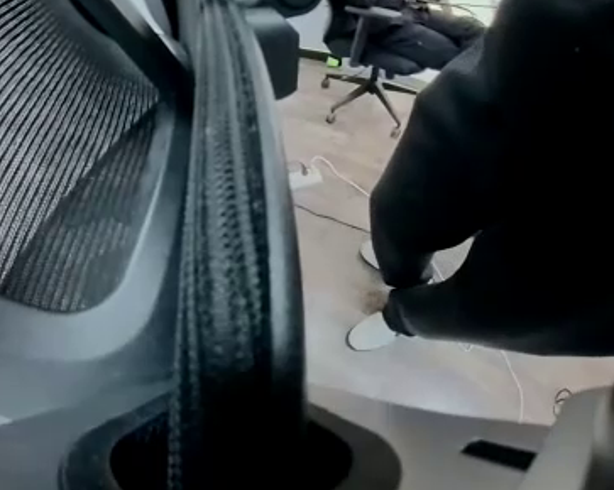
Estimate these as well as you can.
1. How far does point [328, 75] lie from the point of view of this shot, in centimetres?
The depth is 173.1 cm.
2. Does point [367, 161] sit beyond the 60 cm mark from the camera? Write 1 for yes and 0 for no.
1
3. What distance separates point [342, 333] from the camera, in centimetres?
Estimated at 106.5 cm.
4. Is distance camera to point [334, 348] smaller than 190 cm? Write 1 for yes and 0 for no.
1
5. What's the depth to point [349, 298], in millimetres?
About 1134 mm.
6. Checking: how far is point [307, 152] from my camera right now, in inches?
Around 58.3 in.
